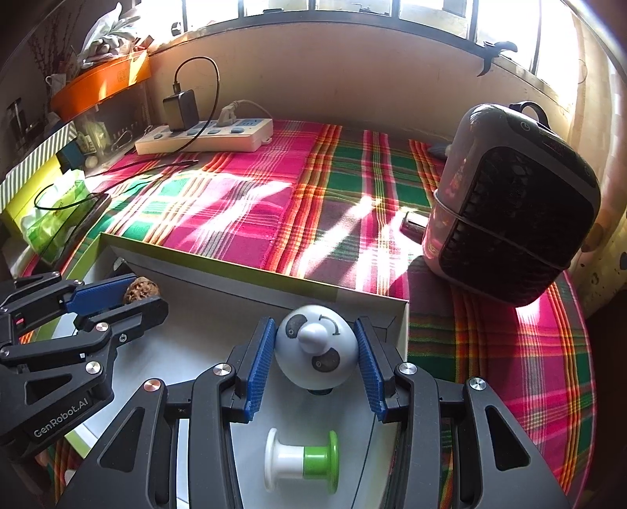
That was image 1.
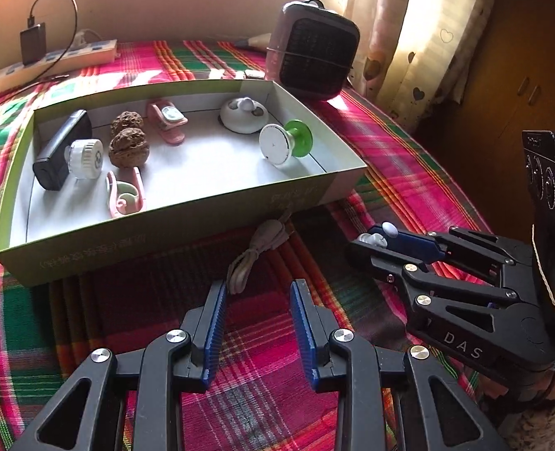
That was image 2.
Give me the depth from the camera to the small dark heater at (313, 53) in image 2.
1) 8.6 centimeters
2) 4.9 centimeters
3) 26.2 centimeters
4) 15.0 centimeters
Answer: 3)
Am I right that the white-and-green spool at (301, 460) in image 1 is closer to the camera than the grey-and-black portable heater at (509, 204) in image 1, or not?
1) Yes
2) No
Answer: 1)
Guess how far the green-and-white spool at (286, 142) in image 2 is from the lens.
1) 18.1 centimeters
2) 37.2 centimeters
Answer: 1)
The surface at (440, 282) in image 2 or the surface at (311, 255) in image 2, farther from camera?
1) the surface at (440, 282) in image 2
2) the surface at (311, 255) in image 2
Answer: 2)
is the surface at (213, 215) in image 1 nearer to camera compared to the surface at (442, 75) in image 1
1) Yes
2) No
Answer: 1)
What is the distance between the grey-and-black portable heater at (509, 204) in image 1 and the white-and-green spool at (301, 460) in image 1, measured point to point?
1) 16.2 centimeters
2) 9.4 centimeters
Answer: 1)
